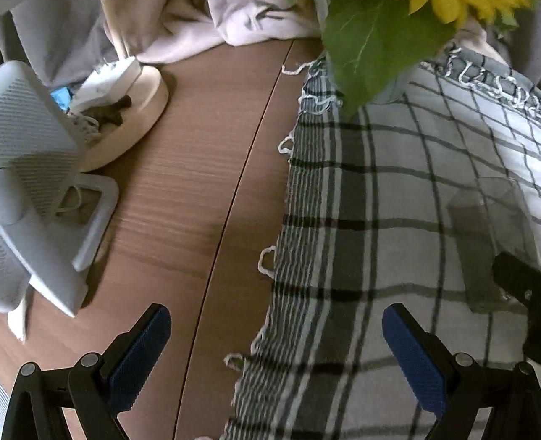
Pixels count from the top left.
**Which is more close to camera, the spot at column 421, row 259 or the wooden table at column 195, row 199?**
The spot at column 421, row 259 is in front.

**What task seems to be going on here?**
The gripper seems to be held open over a table with a cloth on it, but the exact task isn't clear.

**Answer this for the image: the spot at column 327, row 432 closer to the camera than the spot at column 128, row 115?**
Yes

**I'd like to know the distance between the wooden table at column 195, row 199 and the spot at column 128, row 115.**
Best guess: 5.4 inches.

**the spot at column 384, row 223 vs the spot at column 153, row 57, which is further away**
I think the spot at column 153, row 57.

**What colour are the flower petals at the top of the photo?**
The petals are yellow.

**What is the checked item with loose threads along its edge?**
A woven cloth

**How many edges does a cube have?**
Twelve edges

